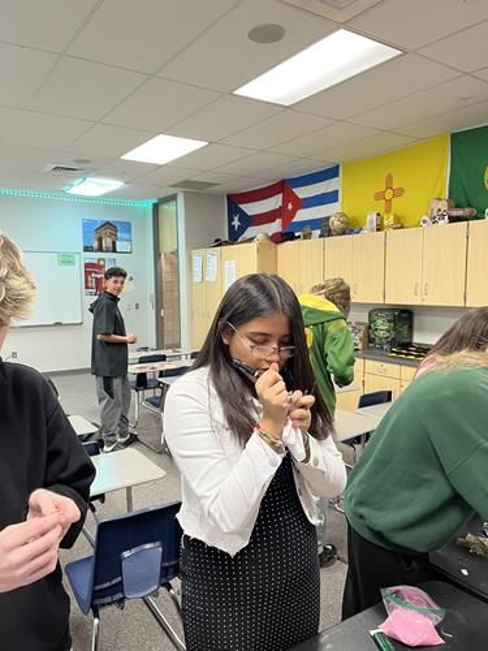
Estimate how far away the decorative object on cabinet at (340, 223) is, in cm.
548.8
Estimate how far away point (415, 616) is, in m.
0.98
